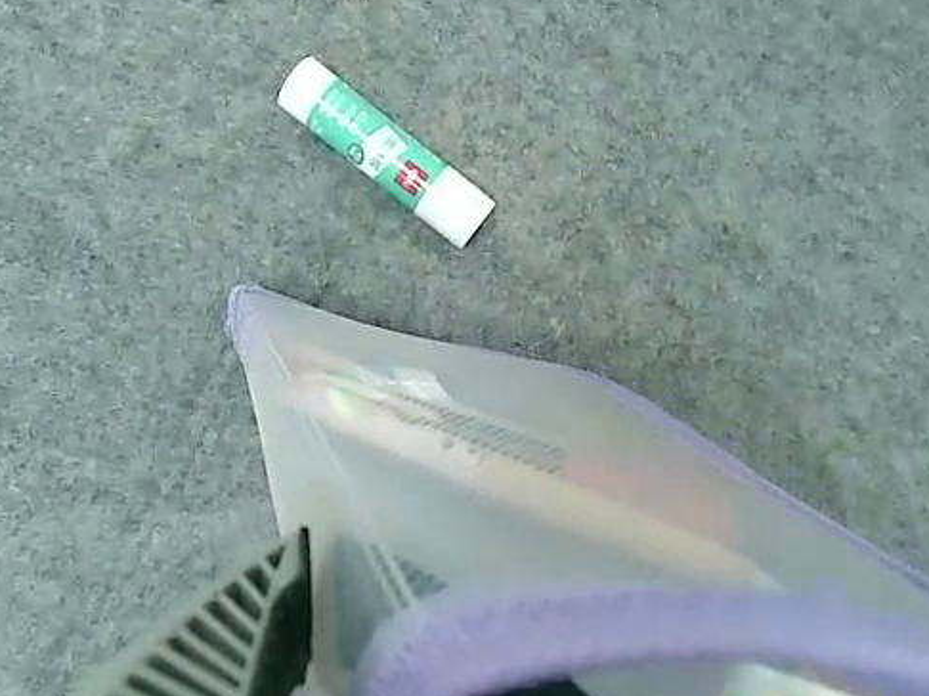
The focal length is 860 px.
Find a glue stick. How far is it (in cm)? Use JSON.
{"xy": [314, 94], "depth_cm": 28.8}
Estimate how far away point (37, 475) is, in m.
0.275
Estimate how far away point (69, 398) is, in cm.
27.9
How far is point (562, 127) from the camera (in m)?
0.320
